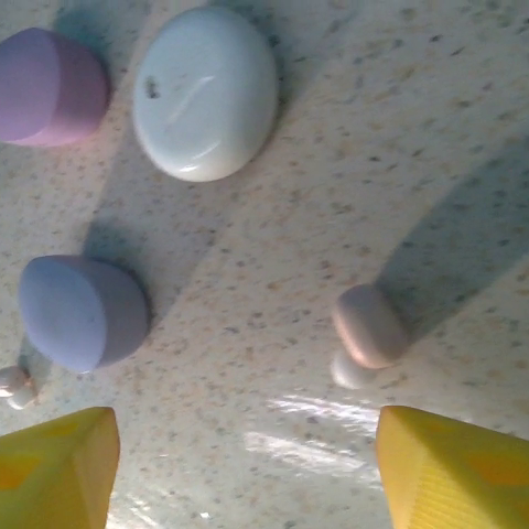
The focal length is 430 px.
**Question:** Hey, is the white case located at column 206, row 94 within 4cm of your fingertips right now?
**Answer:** no

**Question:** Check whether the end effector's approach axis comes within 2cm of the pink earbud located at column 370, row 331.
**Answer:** no

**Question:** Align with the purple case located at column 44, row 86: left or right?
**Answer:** left

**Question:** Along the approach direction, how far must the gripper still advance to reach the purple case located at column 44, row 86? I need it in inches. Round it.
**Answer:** 4in

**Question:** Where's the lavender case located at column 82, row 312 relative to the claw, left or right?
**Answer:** left

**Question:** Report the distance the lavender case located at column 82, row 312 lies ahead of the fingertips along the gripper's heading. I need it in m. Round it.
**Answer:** 0.06m

